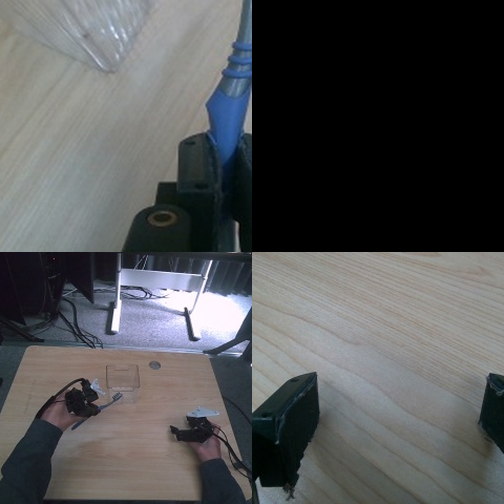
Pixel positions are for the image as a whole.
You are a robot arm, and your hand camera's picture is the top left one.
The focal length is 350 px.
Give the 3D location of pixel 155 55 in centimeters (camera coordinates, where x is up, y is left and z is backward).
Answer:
(4.4, -1.9, -22.5)

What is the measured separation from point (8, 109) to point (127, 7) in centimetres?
10.1

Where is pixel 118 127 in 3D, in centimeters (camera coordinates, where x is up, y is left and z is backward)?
(-0.1, 0.4, -21.9)

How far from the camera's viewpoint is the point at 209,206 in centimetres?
7.5

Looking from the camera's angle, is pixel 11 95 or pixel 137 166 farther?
pixel 11 95

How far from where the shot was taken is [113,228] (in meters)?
0.205

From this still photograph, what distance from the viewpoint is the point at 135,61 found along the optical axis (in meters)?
0.227

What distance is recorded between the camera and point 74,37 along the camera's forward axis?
0.184 m

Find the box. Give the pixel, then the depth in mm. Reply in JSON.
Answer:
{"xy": [82, 21], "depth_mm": 169}

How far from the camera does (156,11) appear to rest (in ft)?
0.761

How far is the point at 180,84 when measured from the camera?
216 mm

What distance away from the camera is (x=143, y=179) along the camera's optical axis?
20.7cm

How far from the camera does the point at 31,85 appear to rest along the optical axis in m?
0.240

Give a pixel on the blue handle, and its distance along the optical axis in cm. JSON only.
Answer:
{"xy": [228, 108], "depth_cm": 9.3}

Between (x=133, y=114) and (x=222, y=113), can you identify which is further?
(x=133, y=114)

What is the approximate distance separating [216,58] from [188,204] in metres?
0.157

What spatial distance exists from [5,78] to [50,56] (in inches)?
1.26

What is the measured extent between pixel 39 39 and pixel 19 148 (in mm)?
69

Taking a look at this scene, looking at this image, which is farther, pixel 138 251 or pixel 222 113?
pixel 222 113
